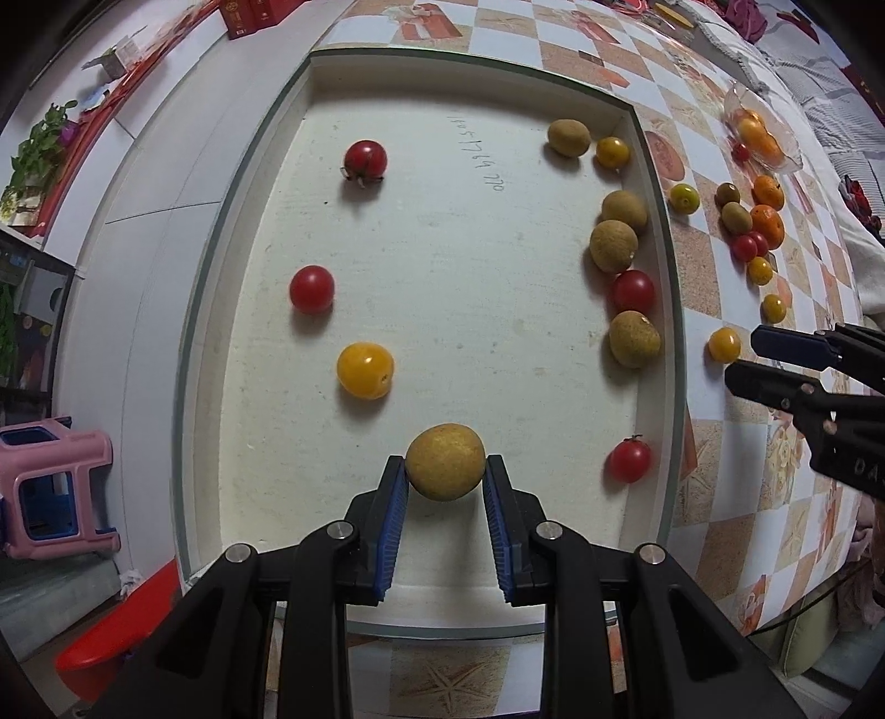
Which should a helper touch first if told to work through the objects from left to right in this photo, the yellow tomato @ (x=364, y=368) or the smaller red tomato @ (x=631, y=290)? the yellow tomato
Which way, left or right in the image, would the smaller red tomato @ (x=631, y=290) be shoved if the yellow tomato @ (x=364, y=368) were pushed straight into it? right
